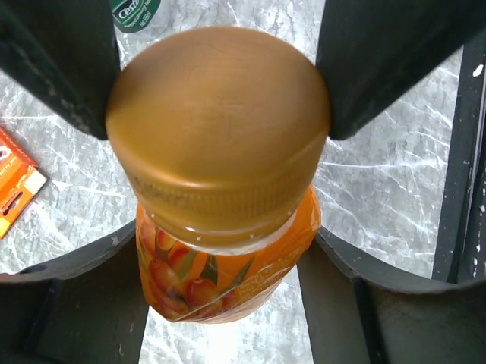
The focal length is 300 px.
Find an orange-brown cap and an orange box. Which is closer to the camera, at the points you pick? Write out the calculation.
Orange-brown cap: at (218, 114), depth ~ 5.3 cm
Orange box: at (20, 178), depth ~ 34.8 cm
Depths: 5.3 < 34.8
Closer: orange-brown cap
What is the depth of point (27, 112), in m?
0.377
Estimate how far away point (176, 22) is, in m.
0.364
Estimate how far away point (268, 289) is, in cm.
11.0
